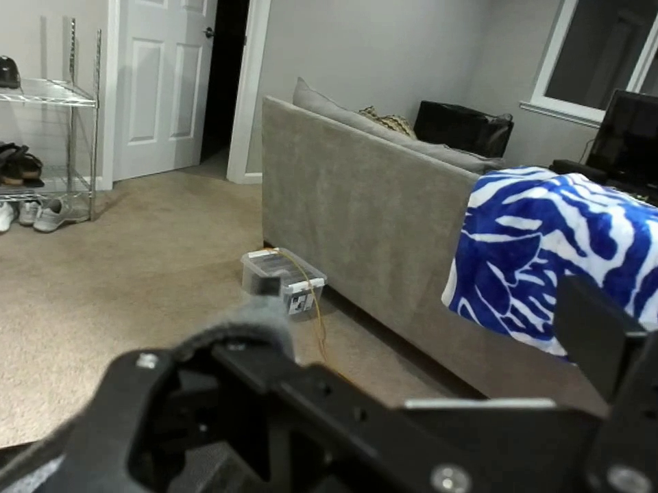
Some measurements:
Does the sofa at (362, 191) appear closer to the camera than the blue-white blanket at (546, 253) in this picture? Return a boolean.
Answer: false
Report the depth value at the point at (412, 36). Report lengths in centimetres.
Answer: 391.3 centimetres
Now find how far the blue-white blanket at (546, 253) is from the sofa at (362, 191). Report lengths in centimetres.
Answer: 70.3 centimetres
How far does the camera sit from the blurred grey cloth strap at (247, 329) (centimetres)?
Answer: 12.3 centimetres
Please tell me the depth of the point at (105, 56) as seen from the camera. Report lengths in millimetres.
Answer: 2638 millimetres
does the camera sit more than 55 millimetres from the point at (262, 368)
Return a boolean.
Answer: true
